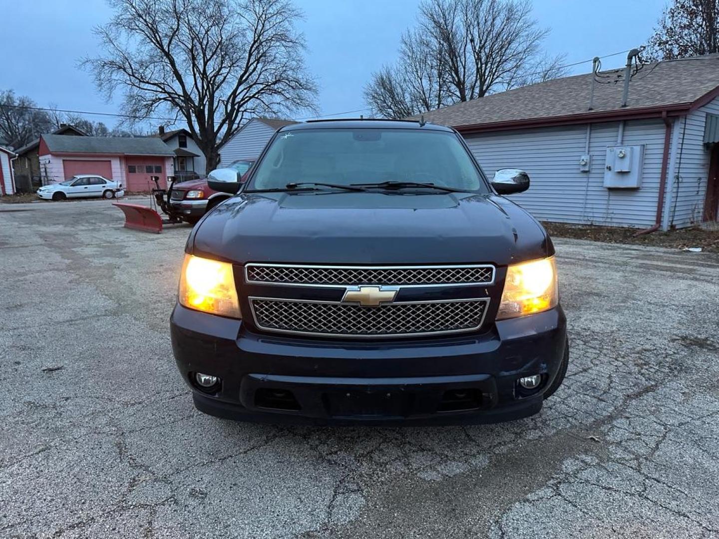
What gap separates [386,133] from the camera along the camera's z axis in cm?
351

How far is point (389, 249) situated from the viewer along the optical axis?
192cm

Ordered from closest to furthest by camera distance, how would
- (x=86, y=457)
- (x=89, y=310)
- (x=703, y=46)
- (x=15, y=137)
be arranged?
(x=86, y=457) → (x=89, y=310) → (x=703, y=46) → (x=15, y=137)

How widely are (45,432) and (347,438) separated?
65.7 inches

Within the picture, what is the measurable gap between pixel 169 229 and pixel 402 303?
37.3ft

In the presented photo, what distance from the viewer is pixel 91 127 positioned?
71.6 m

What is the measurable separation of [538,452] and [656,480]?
1.72ft

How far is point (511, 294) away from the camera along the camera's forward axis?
2.04 metres

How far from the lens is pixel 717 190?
493 inches

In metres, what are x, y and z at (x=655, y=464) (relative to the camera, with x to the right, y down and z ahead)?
(1.47, 0.97, 2.28)

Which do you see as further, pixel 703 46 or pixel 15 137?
pixel 15 137

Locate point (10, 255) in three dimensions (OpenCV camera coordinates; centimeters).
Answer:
(-627, -26, 827)

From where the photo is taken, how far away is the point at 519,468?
2.26 meters

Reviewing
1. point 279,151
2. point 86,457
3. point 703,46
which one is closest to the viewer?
point 86,457

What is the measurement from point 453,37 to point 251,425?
129 ft

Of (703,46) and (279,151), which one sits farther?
(703,46)

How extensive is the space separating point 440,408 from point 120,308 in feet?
13.9

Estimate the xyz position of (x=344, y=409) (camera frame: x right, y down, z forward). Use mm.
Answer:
(-65, 594, 1953)

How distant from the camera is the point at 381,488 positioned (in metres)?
2.13

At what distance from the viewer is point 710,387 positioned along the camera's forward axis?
10.2 ft

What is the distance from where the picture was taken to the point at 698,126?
37.5 feet

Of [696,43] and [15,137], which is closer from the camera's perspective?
[696,43]

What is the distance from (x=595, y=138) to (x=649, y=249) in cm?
436
